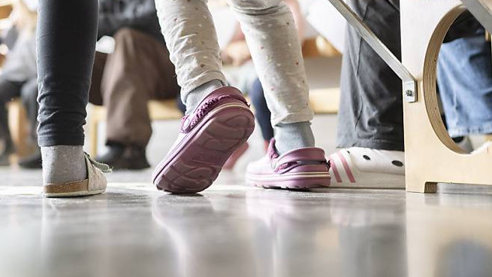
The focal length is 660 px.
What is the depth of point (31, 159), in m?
2.621
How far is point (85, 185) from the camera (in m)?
0.917
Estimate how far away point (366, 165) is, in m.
1.162
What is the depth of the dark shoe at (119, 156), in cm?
257.8
